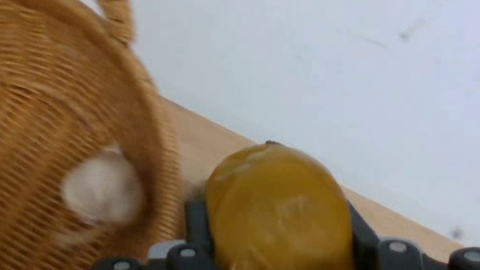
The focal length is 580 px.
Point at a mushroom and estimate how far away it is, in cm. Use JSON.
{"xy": [102, 190], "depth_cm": 32.0}
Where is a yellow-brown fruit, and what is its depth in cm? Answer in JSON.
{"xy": [284, 228], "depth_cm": 15.8}
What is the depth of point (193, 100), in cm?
38.2
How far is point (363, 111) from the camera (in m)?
0.369
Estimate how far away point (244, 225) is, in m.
0.161
